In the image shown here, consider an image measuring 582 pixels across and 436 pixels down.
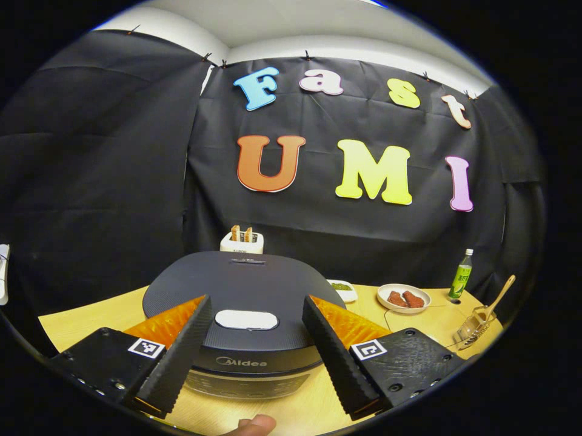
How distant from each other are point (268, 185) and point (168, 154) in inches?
19.08

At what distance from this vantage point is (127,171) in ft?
1.78

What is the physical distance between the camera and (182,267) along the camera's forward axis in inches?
7.91

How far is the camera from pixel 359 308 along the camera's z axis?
0.46 meters

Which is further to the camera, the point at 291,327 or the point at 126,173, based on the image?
the point at 126,173

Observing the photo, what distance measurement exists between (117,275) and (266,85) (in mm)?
1256

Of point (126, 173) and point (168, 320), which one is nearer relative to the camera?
point (168, 320)

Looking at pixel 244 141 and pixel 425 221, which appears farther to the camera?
pixel 244 141

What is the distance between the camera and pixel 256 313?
0.14 meters

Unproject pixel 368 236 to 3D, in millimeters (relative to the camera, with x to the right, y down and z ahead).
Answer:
(305, 81, 715)

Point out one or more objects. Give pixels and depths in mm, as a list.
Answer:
- closed rice cooker [242, 303]: 158 mm

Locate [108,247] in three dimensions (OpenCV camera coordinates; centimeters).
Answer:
(-71.1, 13.8, 50.0)

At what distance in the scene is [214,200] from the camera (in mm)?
786

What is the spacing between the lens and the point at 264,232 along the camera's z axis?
76.0 centimetres

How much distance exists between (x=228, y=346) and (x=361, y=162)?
79.1 cm

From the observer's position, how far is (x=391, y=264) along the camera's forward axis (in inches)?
27.38

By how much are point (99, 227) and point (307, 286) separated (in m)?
0.79

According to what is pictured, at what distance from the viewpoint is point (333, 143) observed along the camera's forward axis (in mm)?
749
